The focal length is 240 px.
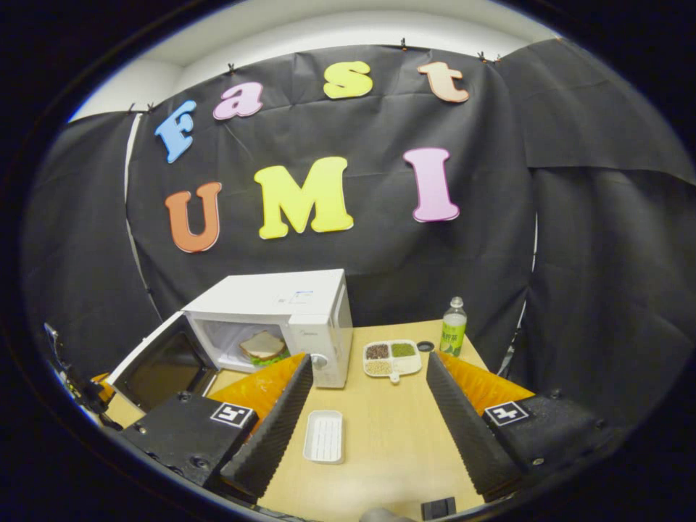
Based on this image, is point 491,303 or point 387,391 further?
point 491,303

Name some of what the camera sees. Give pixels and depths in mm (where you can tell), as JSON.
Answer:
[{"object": "wooden table", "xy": [380, 457]}, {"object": "sandwich", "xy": [263, 346], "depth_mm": 613}, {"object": "small white ribbed tray", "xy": [324, 436], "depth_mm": 339}]

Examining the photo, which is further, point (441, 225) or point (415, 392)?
point (441, 225)

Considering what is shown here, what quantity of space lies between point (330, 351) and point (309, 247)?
0.502 metres

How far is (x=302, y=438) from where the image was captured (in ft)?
1.167

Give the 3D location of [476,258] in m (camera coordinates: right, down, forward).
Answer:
(0.489, -0.014, 0.791)

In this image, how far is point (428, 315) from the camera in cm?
88.2

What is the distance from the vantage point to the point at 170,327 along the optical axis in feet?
1.418

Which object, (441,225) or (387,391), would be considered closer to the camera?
(387,391)

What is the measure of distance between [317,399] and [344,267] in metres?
0.532

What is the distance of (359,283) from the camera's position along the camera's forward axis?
876 millimetres

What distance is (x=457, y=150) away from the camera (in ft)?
2.250

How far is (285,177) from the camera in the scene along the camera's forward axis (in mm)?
802

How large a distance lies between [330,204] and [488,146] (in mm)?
669

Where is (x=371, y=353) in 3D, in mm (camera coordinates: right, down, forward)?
(66, 308, 632)

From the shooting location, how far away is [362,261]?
2.796 ft

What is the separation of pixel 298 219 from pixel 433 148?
581 mm

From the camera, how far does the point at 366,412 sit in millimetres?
422
